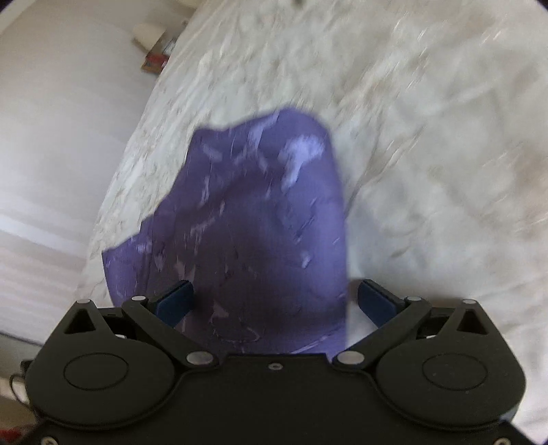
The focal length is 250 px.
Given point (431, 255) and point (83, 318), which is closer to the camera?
point (83, 318)

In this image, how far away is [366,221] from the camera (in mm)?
142

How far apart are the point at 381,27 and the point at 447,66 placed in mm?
75

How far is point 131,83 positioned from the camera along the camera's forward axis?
1.337m

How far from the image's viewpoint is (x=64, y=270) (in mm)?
1004

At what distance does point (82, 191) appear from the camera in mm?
1116

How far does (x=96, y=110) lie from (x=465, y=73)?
178.1cm

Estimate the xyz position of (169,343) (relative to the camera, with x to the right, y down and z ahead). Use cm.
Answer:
(-3.2, 3.3, 6.5)

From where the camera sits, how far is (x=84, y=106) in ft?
3.640

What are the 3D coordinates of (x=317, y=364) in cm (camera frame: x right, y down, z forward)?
(1.1, 3.5, 5.9)

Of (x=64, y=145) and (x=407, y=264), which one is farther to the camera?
(x=64, y=145)

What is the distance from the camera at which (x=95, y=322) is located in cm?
6.7

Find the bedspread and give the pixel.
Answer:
(428, 171)

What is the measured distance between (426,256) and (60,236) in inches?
59.86

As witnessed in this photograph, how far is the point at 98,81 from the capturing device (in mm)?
1161

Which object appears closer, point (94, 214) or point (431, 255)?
point (431, 255)

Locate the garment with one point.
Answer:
(260, 219)

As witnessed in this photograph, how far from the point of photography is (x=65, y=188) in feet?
3.406

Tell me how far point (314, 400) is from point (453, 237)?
4.11 inches
